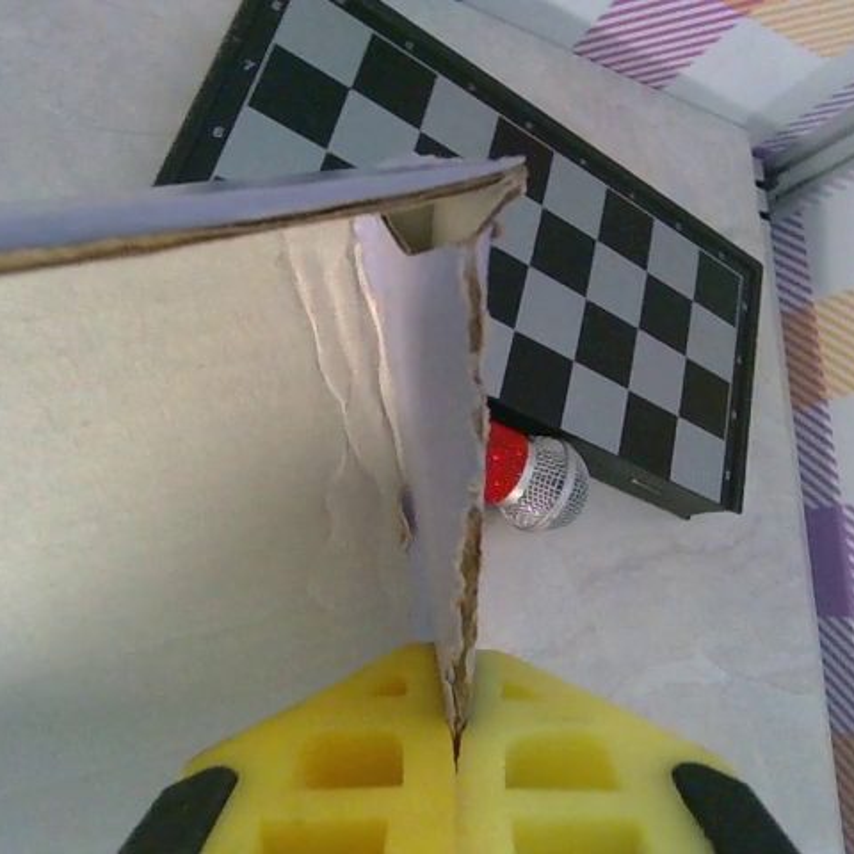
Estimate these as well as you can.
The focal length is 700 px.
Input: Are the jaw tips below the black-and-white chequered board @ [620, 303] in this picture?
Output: yes
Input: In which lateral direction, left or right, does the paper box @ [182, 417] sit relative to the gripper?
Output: left
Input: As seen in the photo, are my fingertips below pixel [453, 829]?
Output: no
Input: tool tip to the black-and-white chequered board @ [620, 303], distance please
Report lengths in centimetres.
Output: 34.3 cm
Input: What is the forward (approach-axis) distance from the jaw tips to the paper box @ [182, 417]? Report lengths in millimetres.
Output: 179 mm
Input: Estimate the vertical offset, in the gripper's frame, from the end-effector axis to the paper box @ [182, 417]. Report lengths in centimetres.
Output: 4.4 cm down
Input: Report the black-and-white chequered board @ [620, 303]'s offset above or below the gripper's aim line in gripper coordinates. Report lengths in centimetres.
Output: 4.0 cm down
